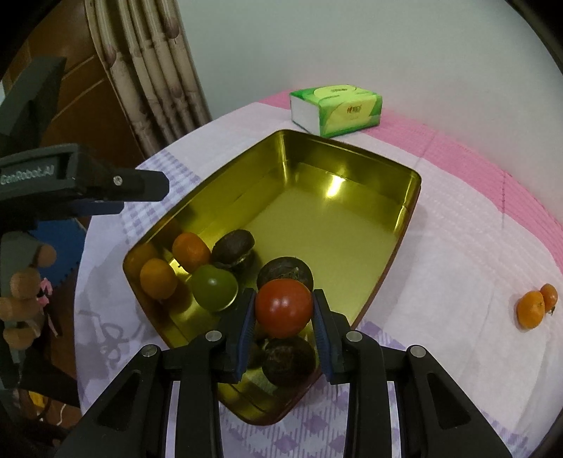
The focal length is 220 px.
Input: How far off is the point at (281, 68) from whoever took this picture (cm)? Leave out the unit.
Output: 48.2
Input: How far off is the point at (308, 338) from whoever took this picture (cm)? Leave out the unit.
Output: 14.5
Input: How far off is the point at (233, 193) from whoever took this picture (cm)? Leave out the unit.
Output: 22.9
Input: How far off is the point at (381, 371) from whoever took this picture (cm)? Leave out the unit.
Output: 5.5
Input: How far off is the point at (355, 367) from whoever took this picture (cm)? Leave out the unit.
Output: 6.3
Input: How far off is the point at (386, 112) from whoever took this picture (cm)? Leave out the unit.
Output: 35.5
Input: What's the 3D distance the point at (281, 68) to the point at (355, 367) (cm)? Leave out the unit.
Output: 67.9
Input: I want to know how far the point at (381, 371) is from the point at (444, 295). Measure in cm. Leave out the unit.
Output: 13.9
